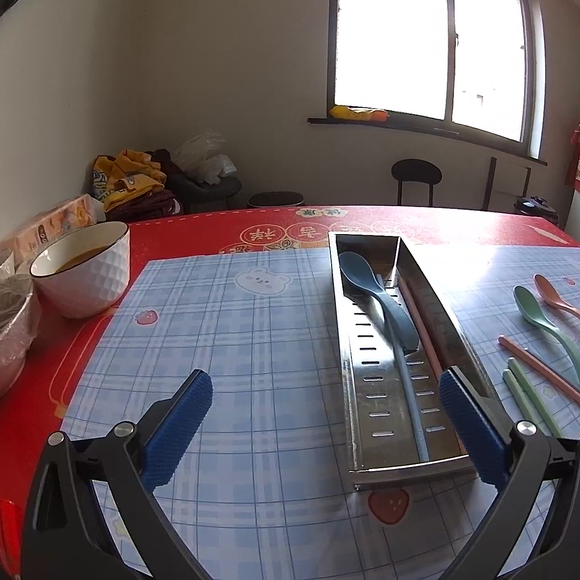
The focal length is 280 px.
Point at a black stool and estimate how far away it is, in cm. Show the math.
Position in the image: (270, 198)
Edges: (248, 200), (303, 198)
Size in the image = sqrt((303 - 248)^2 + (200 - 198)^2) = 55 px
Actual size ≈ 22.5 cm
Distance = focal length * actual size / size in the image = 280 * 22.5 / 55 = 114.5 cm
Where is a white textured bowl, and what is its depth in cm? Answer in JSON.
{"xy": [85, 289], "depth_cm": 21.6}
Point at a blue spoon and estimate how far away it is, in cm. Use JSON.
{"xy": [357, 270], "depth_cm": 31.3}
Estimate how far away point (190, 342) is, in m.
0.228
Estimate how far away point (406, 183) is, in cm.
124.0
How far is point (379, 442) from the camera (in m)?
0.158
